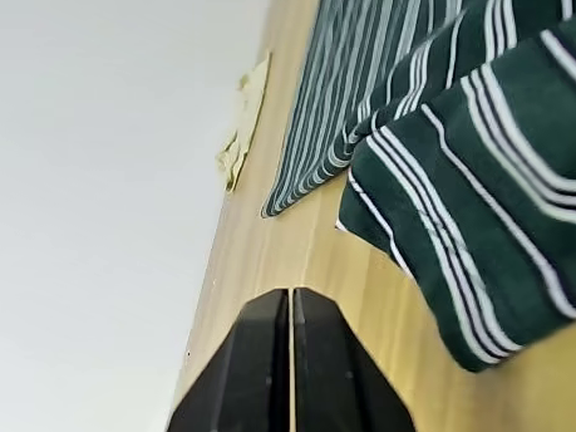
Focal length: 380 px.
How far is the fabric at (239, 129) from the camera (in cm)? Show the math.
Actual span: about 19.2 cm
Edges: (224, 180), (261, 62)
Span in the image = sqrt((261 - 224)^2 + (180 - 62)^2) = 124 px
Distance = focal length * actual span / span in the image = 380 * 19.2 / 124 = 58.8 cm
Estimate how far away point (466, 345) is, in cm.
11.9
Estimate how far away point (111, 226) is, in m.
0.631
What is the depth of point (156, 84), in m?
0.668
